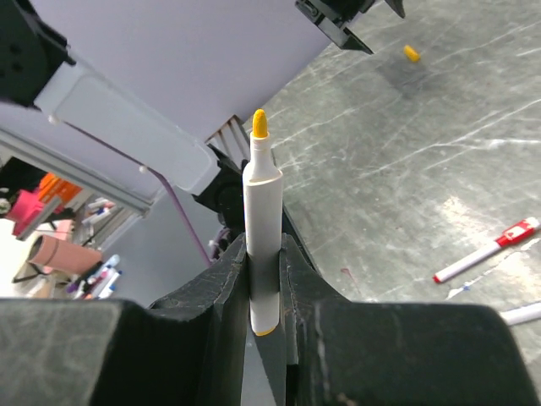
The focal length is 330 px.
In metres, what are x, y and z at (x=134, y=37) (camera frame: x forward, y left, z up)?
(0.565, 0.244, 0.281)

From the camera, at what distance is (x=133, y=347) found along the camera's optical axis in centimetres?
3.8

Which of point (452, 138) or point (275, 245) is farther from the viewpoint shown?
point (452, 138)

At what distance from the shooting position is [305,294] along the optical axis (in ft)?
0.264

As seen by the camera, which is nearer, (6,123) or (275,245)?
(275,245)

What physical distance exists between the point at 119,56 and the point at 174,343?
0.650 m

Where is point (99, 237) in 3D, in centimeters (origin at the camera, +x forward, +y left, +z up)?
(85.6, 46.1, -9.3)

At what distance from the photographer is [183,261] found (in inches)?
24.14

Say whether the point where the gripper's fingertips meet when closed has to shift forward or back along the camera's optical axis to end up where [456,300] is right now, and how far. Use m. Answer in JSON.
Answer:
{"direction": "forward", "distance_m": 0.187}

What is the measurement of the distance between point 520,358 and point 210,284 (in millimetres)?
70

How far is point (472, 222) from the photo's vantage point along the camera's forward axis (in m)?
0.360

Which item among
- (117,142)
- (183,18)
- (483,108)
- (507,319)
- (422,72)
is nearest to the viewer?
(507,319)

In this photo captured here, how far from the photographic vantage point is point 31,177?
1.233 metres

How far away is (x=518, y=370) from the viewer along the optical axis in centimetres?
3.0

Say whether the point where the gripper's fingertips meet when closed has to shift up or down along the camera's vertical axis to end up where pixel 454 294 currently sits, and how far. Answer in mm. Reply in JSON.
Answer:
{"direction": "down", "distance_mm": 78}

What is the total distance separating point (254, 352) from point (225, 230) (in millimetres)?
216

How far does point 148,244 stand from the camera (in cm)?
70.8

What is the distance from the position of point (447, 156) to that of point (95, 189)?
2.149 ft

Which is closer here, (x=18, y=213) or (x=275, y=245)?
(x=275, y=245)

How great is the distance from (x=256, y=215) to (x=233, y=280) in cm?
2.6

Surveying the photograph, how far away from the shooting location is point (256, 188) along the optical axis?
0.104 meters

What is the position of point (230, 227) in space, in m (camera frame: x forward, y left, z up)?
(0.465, 0.065, -0.037)

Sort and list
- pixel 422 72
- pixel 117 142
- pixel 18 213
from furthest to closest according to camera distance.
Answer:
1. pixel 18 213
2. pixel 422 72
3. pixel 117 142

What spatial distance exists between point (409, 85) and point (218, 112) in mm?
394

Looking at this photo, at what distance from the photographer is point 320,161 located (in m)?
0.531

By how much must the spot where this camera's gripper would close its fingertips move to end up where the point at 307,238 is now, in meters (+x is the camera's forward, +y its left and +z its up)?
(0.329, -0.049, -0.036)

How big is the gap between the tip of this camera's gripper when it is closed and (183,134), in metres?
0.278
